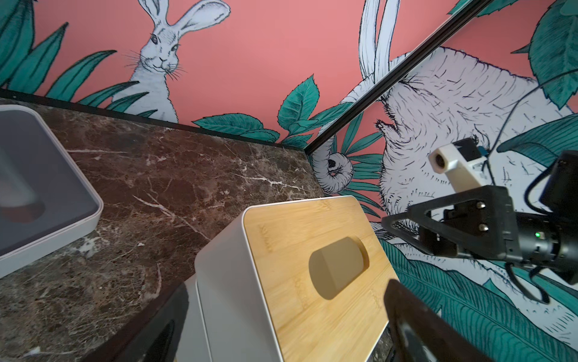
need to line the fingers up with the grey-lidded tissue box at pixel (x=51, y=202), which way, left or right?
left
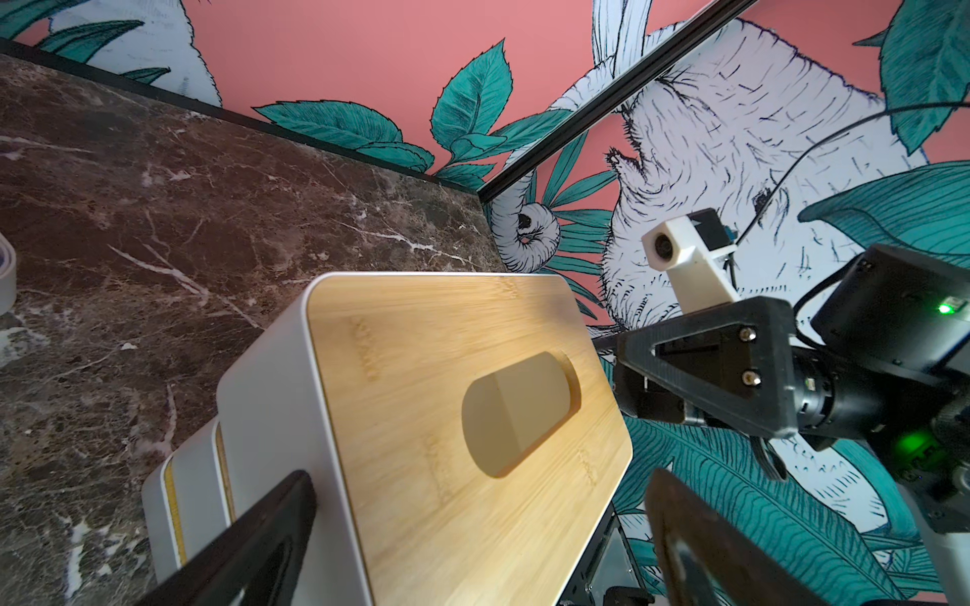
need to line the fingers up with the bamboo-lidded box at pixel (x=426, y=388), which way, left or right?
left
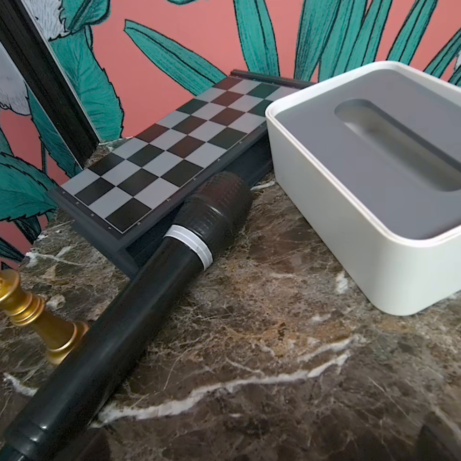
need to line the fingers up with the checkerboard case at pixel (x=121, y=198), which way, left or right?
left
